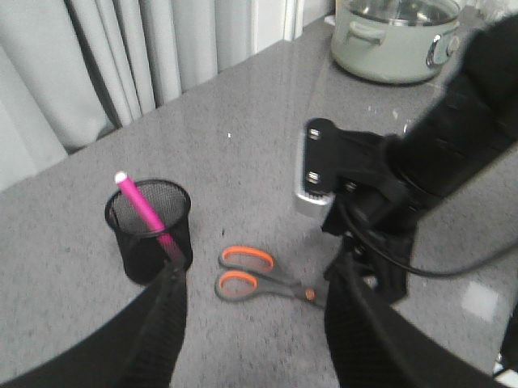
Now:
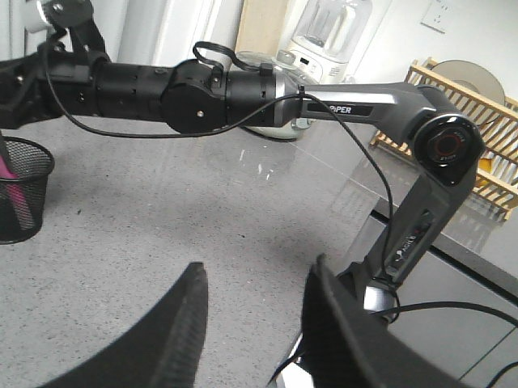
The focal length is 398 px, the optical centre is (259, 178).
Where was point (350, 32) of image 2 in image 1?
out of view
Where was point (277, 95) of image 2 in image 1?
moved
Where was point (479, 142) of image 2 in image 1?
moved
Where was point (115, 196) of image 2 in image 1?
[252, 204]
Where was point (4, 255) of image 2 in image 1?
hidden
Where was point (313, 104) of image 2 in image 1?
moved
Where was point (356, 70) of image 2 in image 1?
out of view
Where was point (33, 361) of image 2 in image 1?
out of view
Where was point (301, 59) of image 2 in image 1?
out of view
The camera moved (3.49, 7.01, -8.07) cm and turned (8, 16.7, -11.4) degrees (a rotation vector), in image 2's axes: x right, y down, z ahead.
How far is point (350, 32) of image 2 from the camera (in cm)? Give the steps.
Match in image 1: out of view, so can't triangulate
Depth ≈ 132.8 cm
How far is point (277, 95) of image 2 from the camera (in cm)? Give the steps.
Match in image 1: it moved, so can't triangulate
Depth ≈ 38.0 cm
